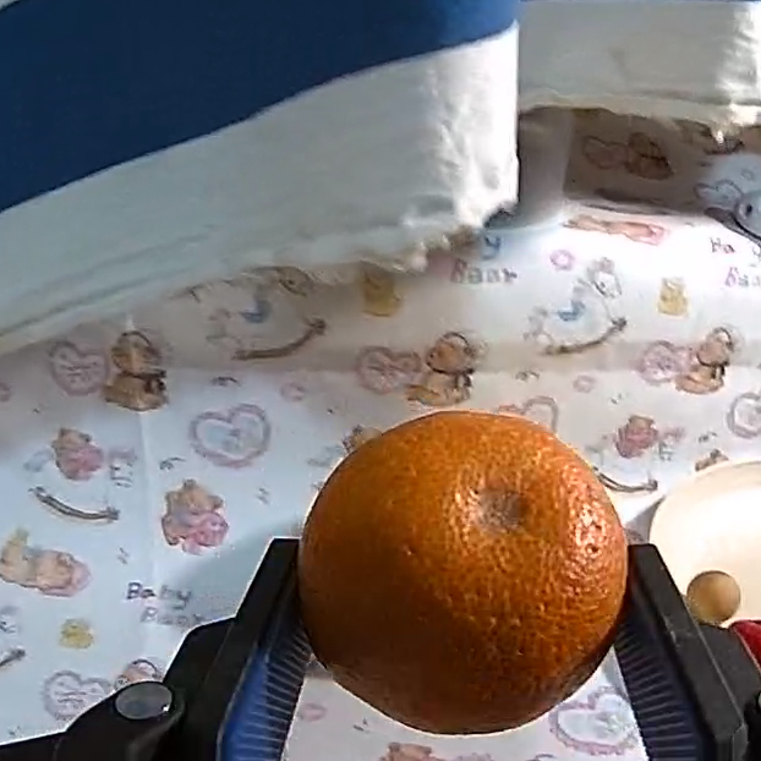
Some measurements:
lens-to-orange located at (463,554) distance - 9 centimeters.
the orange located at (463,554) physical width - 5 centimeters.
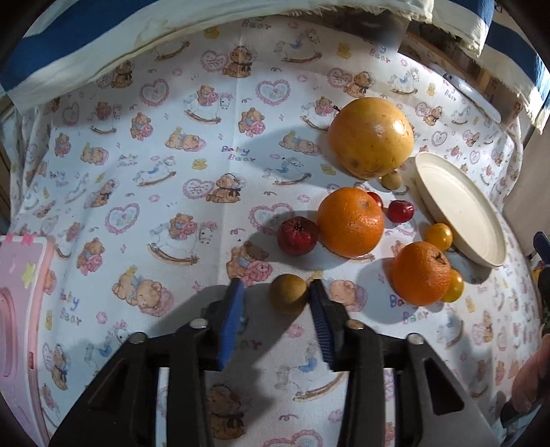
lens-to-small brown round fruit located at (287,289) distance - 11 centimeters.
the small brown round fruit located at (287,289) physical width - 2 centimeters.
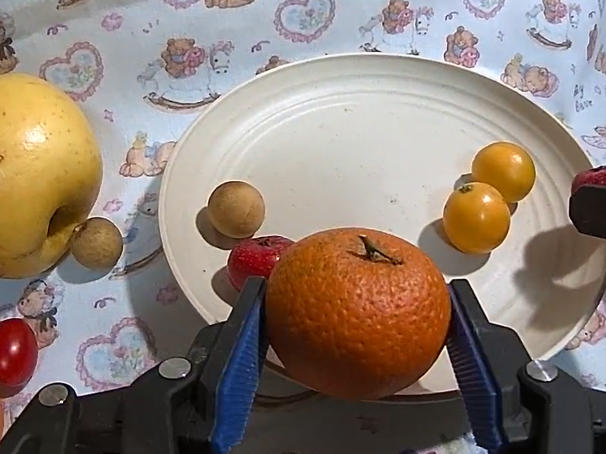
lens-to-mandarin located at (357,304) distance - 9 centimeters.
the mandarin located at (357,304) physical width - 5 centimeters.
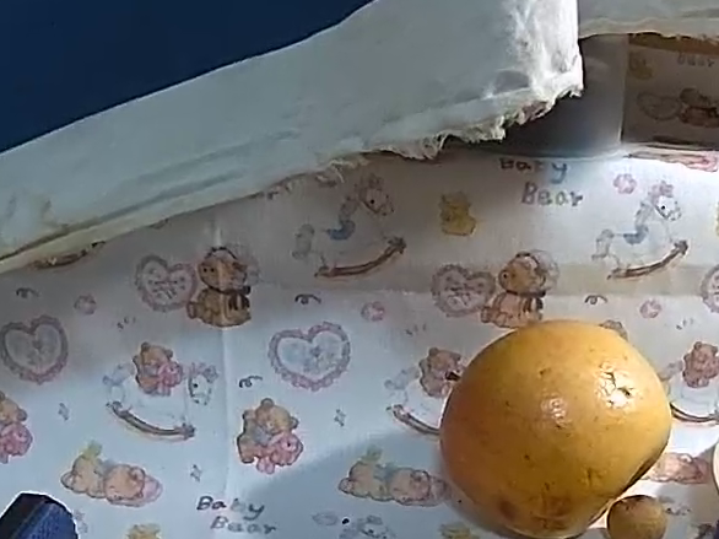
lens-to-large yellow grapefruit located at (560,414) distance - 26 centimeters.
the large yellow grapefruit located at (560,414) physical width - 9 centimeters.
